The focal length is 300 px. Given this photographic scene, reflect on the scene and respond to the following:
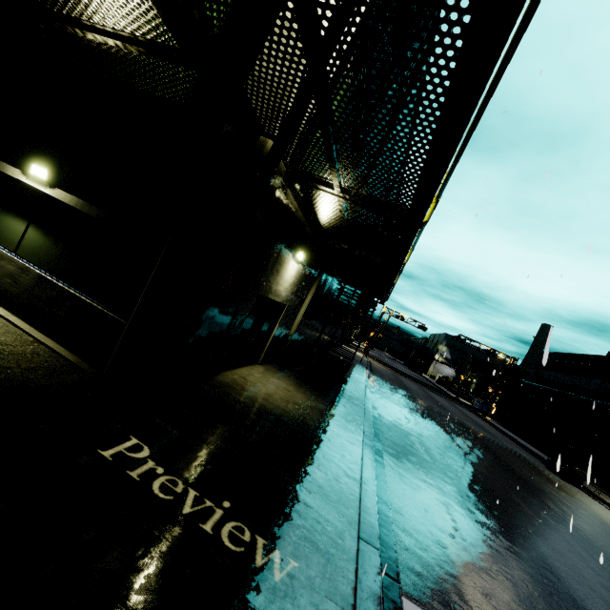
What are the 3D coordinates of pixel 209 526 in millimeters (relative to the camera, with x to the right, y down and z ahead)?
(-1044, 2415, 3324)

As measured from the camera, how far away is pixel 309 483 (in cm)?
507

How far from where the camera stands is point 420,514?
6.46m

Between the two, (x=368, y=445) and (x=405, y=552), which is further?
(x=368, y=445)

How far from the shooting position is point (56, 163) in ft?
20.8

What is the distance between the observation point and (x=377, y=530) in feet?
15.3

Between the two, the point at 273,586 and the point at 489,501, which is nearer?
the point at 273,586

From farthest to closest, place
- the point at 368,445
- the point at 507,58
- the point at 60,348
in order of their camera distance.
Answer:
the point at 368,445 → the point at 60,348 → the point at 507,58

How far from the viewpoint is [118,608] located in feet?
7.39

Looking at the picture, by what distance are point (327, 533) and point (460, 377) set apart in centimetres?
5492

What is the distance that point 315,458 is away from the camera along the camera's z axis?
237 inches

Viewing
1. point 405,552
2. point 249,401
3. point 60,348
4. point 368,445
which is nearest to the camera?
point 405,552

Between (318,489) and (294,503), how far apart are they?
789 millimetres

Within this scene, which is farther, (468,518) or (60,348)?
(468,518)

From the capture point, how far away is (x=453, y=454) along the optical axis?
42.7ft

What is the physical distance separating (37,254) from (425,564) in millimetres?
9266

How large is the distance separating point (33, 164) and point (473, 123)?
8162mm

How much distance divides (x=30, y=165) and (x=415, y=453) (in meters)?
13.2

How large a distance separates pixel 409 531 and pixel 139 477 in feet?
16.0

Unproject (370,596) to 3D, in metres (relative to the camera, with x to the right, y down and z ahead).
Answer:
(0.73, 3.25, 3.40)

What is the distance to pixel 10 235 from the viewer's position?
656cm

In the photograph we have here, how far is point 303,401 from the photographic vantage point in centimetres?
932

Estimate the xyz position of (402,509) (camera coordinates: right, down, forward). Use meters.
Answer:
(2.02, 4.22, 6.29)
